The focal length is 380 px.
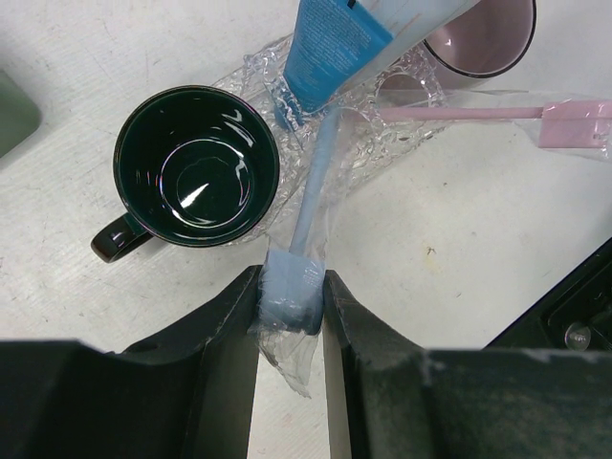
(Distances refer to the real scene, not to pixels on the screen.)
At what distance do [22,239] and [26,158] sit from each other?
0.190 feet

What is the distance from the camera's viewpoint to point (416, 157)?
1.072ft

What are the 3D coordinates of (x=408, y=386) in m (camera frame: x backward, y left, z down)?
(-0.033, -0.009, 0.013)

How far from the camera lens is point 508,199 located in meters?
0.347

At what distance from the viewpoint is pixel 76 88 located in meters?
0.270

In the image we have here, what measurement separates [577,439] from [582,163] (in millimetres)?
427

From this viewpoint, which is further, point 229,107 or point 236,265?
point 236,265

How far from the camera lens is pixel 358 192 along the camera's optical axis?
316 mm

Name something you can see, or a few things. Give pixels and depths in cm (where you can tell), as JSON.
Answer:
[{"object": "pink wrapped toothbrush", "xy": [497, 114], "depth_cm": 19.8}, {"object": "clear tray", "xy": [397, 148]}, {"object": "dark green mug", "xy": [196, 178], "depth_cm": 27.9}, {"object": "blue toothpaste", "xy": [335, 38], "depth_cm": 17.2}]

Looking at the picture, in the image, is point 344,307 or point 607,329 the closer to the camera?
point 344,307

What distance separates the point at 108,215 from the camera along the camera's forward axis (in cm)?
27.7

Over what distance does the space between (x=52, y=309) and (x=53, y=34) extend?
0.197m

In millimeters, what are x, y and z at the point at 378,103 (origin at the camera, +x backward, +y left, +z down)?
(-231, -46, -80)

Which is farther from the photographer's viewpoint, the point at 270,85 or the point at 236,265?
the point at 236,265

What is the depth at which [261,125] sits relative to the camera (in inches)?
8.28

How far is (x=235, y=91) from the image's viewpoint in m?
0.292

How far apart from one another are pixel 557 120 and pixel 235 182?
0.204m

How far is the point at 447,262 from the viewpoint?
33.5 cm
